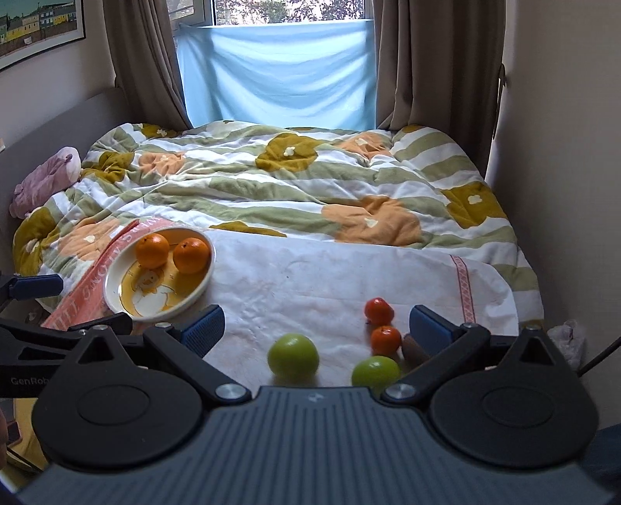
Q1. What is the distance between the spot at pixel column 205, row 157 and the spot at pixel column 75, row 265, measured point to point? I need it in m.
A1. 0.677 m

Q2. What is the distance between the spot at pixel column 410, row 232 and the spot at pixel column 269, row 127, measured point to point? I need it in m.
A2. 0.795 m

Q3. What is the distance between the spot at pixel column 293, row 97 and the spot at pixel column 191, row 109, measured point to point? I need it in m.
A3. 0.647 m

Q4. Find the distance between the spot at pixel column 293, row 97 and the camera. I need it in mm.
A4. 1468 mm

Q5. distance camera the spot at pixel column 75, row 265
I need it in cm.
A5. 70.0 cm

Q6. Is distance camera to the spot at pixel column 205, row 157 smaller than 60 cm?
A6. No

